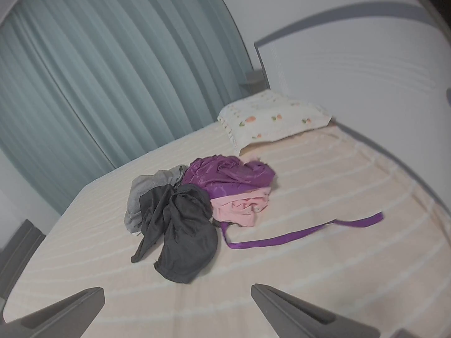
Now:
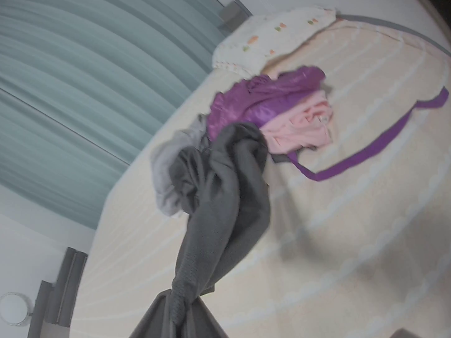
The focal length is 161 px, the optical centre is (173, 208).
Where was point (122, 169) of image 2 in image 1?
[107, 168]
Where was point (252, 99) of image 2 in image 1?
[216, 177]
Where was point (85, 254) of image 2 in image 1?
[41, 234]
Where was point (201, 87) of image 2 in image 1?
[199, 132]
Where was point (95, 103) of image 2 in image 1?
[107, 101]
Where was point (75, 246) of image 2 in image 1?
[34, 221]
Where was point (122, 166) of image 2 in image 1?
[107, 166]
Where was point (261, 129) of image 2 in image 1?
[212, 200]
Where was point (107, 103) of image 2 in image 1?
[118, 106]
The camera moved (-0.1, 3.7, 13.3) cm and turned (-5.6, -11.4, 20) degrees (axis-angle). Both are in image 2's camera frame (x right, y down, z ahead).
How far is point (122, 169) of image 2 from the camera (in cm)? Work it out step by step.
In image 1: (107, 168)
Lens distortion: small
Without the rotation = (107, 168) rotated by (5.6, 11.4, -20) degrees = (129, 173)
Disparity in x = 129 - 122 = 7 px, too small to triangulate
Depth: about 178.8 cm
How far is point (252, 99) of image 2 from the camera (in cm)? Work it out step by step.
In image 1: (216, 177)
Lens distortion: too large to triangulate
Depth: about 25.7 cm
